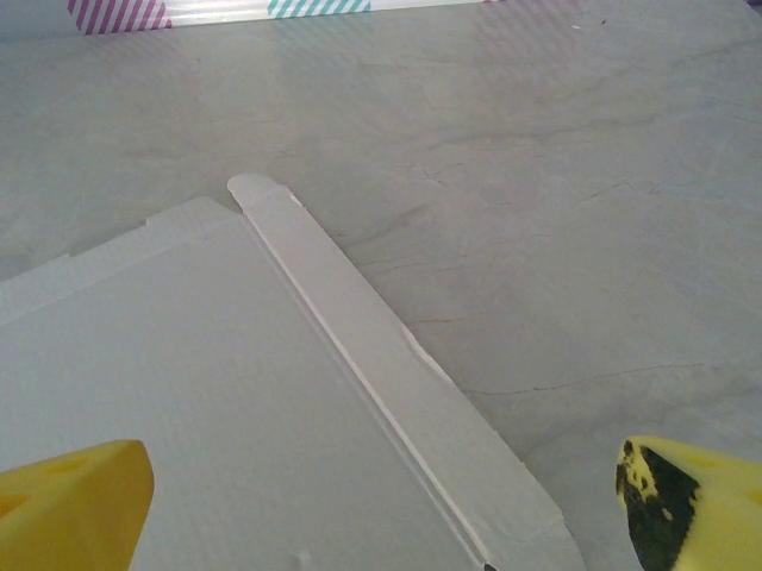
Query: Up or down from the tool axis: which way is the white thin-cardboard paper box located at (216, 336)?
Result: Down
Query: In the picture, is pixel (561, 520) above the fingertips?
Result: No
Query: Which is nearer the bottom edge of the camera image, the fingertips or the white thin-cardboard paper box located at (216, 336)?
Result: The fingertips
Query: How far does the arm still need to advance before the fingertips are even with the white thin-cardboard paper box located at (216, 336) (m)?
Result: 0.099 meters
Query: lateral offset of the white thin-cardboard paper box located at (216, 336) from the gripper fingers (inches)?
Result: Left 2.7 inches
